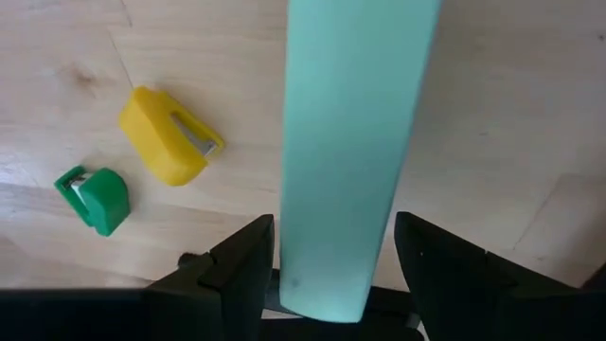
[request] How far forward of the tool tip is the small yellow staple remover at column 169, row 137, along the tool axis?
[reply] 1.7 cm
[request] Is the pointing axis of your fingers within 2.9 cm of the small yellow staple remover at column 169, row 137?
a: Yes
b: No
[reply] b
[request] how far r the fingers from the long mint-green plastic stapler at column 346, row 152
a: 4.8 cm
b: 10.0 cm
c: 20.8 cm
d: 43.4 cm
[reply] a
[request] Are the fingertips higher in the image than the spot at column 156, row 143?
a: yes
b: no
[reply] b
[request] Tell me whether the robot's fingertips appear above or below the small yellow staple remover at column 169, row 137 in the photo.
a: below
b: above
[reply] a
